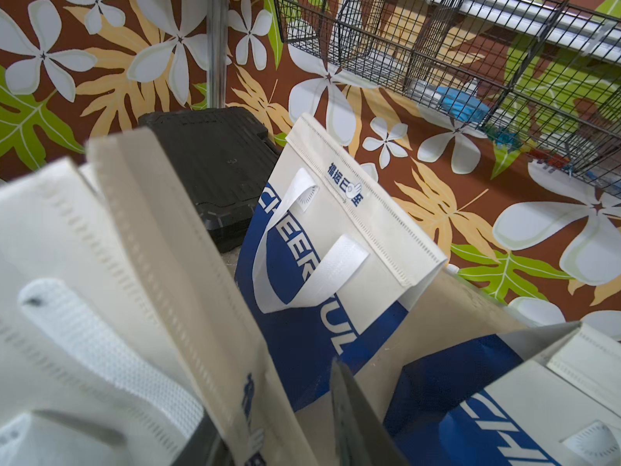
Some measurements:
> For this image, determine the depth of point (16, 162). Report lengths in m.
The depth is 0.432m.
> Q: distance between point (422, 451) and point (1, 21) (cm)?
About 74.9cm.
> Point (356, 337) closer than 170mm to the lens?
no
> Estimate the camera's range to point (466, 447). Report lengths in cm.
Depth: 24.0cm.
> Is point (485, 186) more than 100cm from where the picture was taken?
no
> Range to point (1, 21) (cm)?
Approximately 33.9cm.
